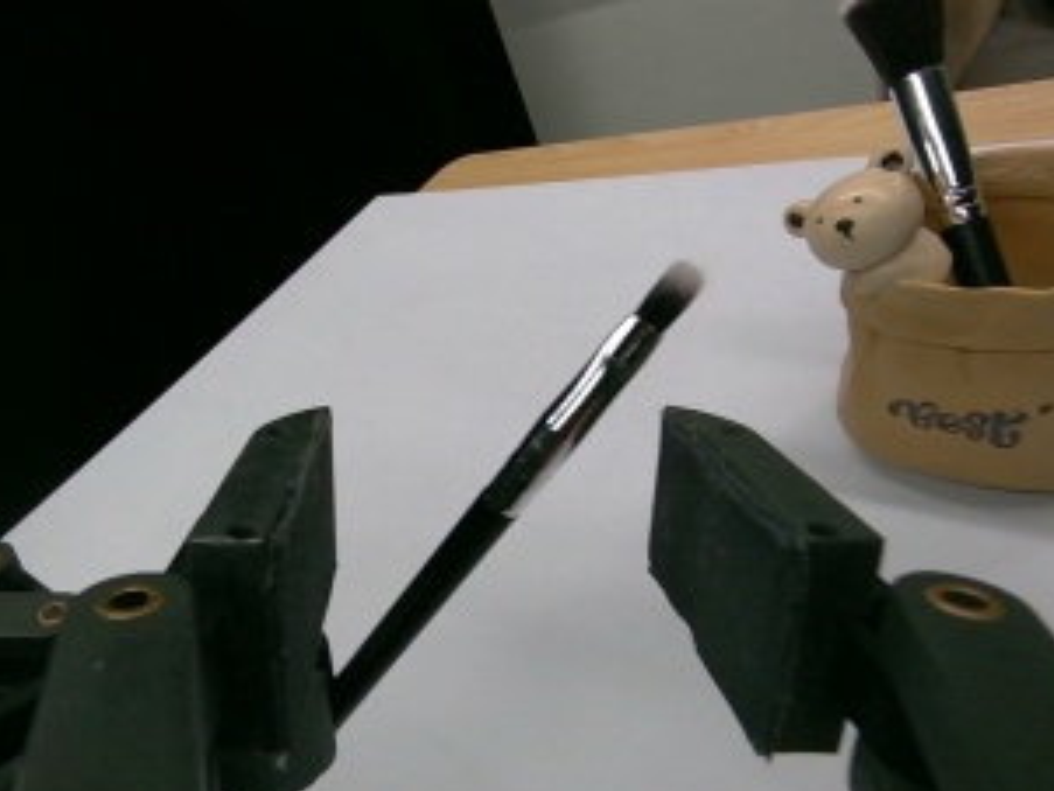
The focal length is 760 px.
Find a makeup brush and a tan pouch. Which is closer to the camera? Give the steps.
Makeup brush: pixel (898, 40), depth: about 21.7 cm
Tan pouch: pixel (1006, 379), depth: about 19.6 cm
Depths: 19.6 < 21.7
Closer: tan pouch
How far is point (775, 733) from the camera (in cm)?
7.7
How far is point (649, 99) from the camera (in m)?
1.576
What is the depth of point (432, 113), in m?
1.548
